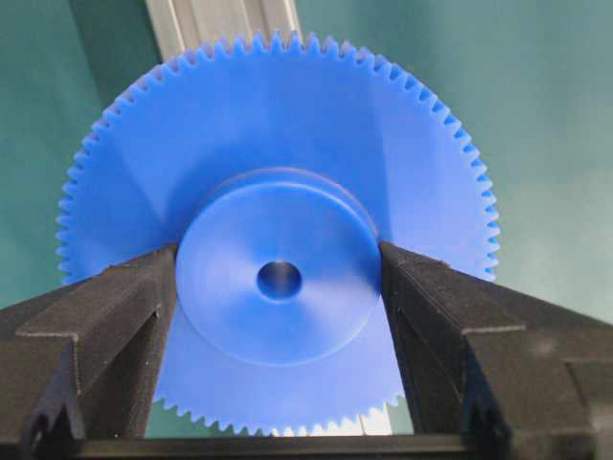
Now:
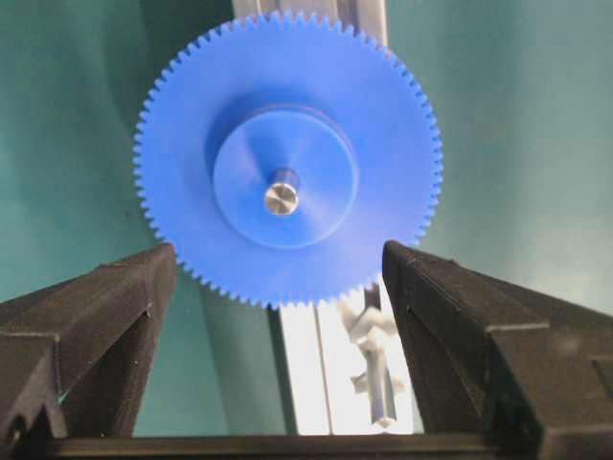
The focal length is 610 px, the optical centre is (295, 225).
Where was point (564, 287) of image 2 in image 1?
[527, 258]
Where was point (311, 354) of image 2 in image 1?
hidden
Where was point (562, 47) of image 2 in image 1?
[480, 14]
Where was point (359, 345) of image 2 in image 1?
hidden
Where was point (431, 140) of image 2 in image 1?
moved
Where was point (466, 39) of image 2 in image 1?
[385, 19]
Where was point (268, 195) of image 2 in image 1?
moved
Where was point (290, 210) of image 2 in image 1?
moved
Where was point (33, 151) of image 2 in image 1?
out of view
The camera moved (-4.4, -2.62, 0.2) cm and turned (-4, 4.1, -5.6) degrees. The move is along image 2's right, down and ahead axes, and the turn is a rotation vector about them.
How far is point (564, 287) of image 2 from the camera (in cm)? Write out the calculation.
Same point in image 1: (527, 258)
Lens distortion: small
Corrected for the turn = (527, 258) rotated by (4, -4.1, 5.6) degrees = (476, 235)
Shift in x = 476 − 564 = -88 px
Pixels from centre = 476 − 295 = 181 px
Depth = (focal length × move right − pixels from centre × move ahead) / shift = (610 × (-4.4) − 181 × 0.2) / (-88) = (-2684 − 36.2) / (-88) = -2720.2 / (-88) = 30.9 cm
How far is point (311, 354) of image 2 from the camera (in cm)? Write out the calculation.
Same point in image 1: hidden, so can't triangulate
Estimated depth ≈ 29.7 cm
